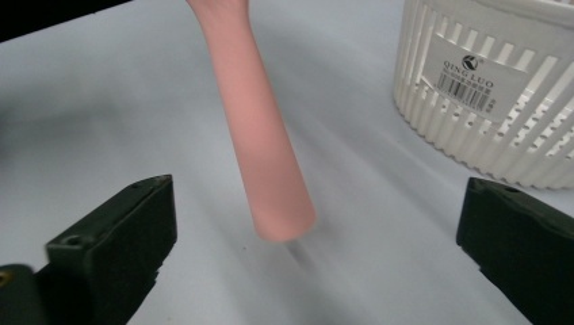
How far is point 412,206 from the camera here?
0.172 m

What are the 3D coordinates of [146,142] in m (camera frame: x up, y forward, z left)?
(0.015, 0.231, 0.110)

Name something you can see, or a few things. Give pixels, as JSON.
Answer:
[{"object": "handle", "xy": [267, 142]}]

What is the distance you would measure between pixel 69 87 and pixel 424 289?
0.347m

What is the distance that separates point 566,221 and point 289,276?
119mm

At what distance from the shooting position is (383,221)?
169mm

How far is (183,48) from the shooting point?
0.315 m

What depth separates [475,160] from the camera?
0.573 feet

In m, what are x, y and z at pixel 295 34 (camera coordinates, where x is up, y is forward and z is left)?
(0.134, 0.307, -0.010)

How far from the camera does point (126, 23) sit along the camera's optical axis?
1.203 ft

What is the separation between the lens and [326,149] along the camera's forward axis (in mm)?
206

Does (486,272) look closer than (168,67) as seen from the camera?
Yes

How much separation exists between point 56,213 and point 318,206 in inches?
6.98

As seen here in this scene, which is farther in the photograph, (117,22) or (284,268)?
(117,22)

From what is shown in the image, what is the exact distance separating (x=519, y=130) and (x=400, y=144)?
0.069 metres

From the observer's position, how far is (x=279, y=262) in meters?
0.161

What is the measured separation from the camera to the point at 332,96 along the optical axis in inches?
9.44

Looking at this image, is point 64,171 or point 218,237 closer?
point 218,237
